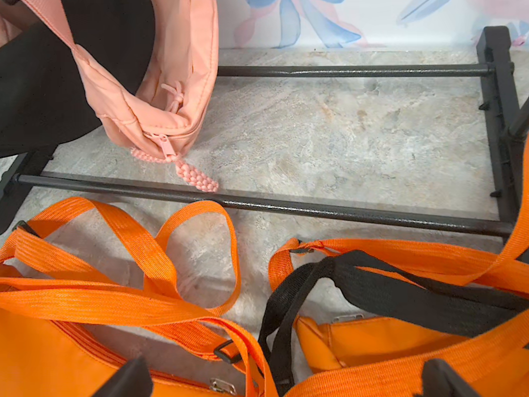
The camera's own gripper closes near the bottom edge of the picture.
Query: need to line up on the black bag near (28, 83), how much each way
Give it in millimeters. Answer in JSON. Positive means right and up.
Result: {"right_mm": -239, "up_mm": 30}
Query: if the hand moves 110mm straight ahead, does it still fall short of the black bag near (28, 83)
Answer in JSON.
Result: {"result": true}
